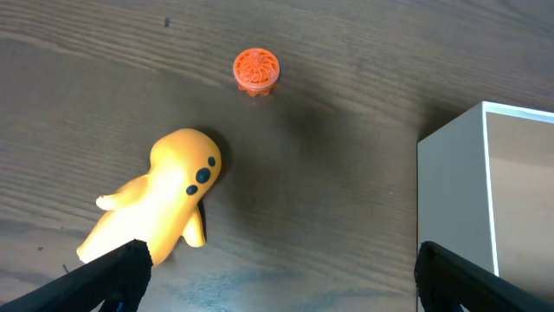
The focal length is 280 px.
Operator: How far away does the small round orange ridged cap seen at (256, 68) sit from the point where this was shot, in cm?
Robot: 31.2 cm, roughly.
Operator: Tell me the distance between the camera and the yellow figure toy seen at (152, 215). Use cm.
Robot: That's 22.3 cm.
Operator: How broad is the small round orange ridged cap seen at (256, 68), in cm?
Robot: Around 5.1 cm, I'd say.
